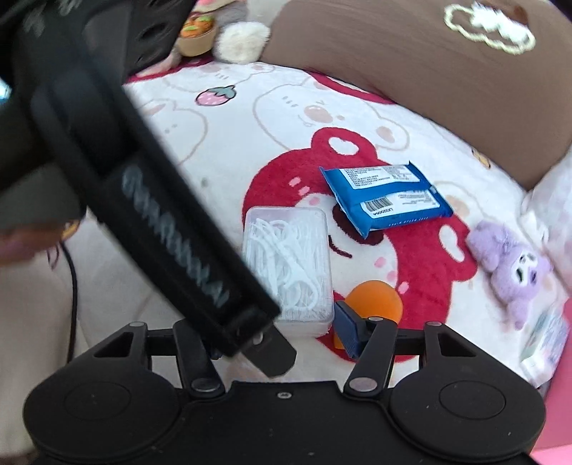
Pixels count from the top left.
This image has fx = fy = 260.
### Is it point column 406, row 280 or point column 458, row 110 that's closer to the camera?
Point column 406, row 280 sits closer.

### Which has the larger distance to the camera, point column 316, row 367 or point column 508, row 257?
Point column 508, row 257 lies farther out.

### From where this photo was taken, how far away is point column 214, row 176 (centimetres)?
It's 23.5cm away.

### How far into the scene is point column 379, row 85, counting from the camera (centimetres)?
It's 34.3cm away.

